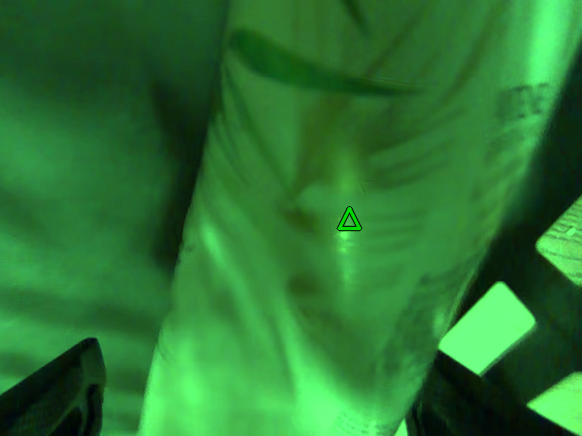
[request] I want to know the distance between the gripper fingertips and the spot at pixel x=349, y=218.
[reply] Roughly 4 cm.
